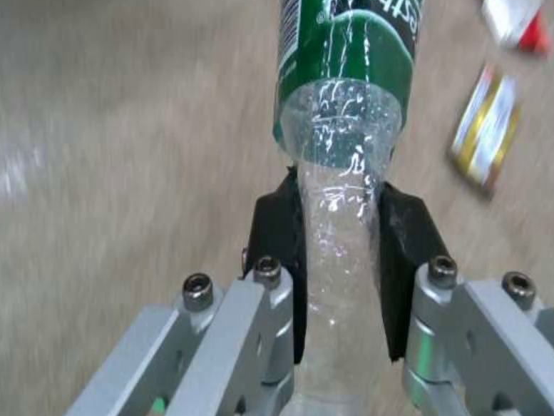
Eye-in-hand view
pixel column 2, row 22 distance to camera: 16.0 inches.
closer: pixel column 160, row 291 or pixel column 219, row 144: Pixel column 160, row 291.
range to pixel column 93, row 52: 16.3 inches.
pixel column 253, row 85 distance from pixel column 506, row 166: 15.0 inches.
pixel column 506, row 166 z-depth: 19.4 inches.
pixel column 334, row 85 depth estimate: 4.7 inches.
